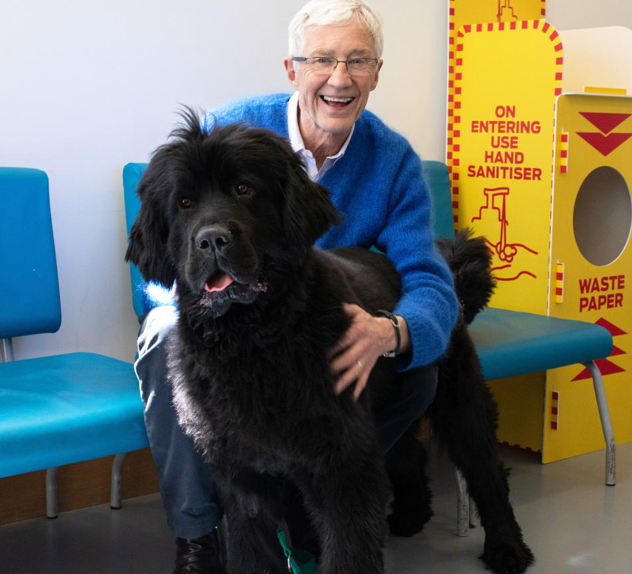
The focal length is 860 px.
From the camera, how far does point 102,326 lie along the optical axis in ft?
8.58

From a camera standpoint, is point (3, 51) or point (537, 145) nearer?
point (3, 51)

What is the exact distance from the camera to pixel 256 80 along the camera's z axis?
2865mm

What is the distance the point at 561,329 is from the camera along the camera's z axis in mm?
2739

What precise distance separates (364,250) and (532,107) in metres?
1.33

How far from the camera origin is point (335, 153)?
2.05 meters

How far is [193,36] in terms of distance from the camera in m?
2.72

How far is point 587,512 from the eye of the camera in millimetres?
2583

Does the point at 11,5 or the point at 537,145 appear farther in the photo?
the point at 537,145

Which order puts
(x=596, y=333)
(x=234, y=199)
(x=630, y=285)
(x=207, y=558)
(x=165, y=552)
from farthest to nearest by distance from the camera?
(x=630, y=285), (x=596, y=333), (x=165, y=552), (x=207, y=558), (x=234, y=199)

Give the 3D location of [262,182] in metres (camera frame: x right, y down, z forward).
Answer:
(-0.09, -0.18, 1.49)

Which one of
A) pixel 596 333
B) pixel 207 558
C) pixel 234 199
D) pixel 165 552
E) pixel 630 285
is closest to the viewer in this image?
pixel 234 199

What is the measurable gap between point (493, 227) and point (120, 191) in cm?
137

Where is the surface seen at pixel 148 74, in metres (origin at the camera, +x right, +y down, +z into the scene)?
(-0.50, -0.64, 2.63)

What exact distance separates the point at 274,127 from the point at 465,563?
122 cm

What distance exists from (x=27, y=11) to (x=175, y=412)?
127cm

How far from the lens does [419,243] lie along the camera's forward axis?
6.55 feet

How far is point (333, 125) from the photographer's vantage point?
6.39ft

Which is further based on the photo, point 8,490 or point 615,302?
point 615,302

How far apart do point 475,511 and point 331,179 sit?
1093 mm

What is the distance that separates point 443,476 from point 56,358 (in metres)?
1.43

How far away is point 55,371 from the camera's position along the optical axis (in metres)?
2.08

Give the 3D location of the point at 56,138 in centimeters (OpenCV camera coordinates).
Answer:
(-74, -42, 248)
